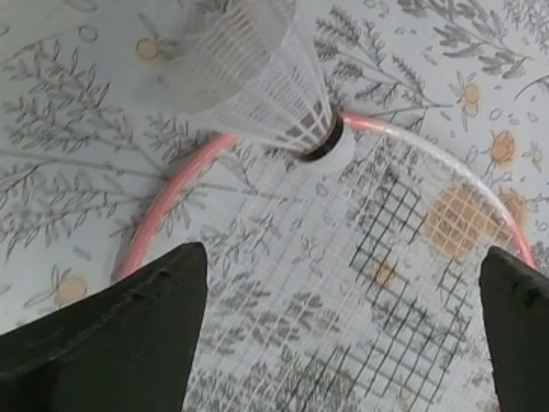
Q: As seen in the photo, which lies farther from the camera: the surface at (504, 267) or the surface at (38, 306)?
A: The surface at (38, 306)
Q: Which one is deeper in the image, the surface at (481, 199) or the surface at (64, 97)?
A: The surface at (481, 199)
Q: Judging by depth only, is the surface at (46, 370) nearer to the viewer than the surface at (418, 73)?
A: Yes
Q: What's the distance to the surface at (401, 185) from the camera position, in centimeters?
A: 29.6cm
Q: Report the point-to-point distance between the surface at (481, 199) and the surface at (64, 97). I need it in centimeters.
A: 21.8cm
Q: If you measured straight from the surface at (401, 185) to the surface at (46, 370) with a ruler, what would you get, in centimeters?
A: 24.0cm
